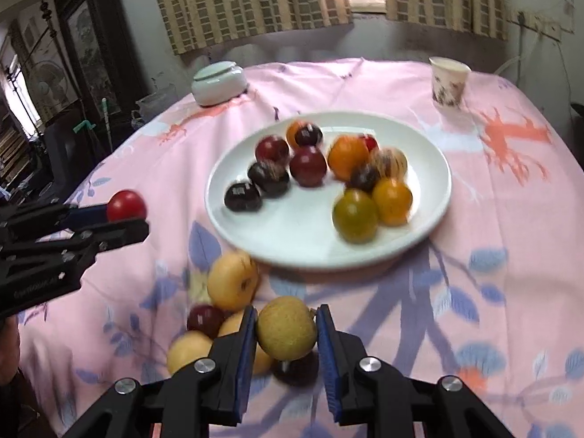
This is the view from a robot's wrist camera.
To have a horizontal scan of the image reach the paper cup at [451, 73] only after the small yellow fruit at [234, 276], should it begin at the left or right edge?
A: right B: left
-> B: left
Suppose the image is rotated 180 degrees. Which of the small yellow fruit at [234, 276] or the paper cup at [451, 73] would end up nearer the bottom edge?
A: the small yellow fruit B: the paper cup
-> B: the paper cup
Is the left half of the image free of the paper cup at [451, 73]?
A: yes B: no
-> A: yes
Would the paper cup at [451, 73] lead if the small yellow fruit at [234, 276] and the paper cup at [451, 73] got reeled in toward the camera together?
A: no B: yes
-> A: no
